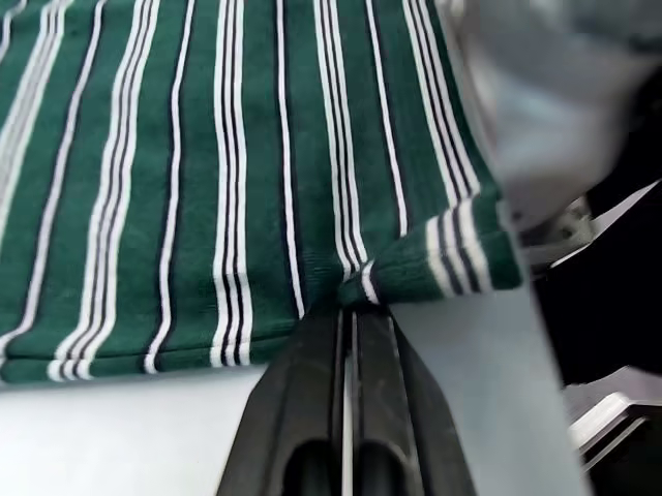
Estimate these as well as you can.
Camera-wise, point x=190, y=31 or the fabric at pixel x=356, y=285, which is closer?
The fabric at pixel x=356, y=285.
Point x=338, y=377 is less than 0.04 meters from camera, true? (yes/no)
No.
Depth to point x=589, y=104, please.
Roughly 15.1 centimeters.
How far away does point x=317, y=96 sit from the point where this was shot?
Roughly 13.0 centimeters.
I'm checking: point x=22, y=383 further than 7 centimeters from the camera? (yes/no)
Yes.
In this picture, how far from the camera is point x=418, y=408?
Roughly 5.8 centimeters.
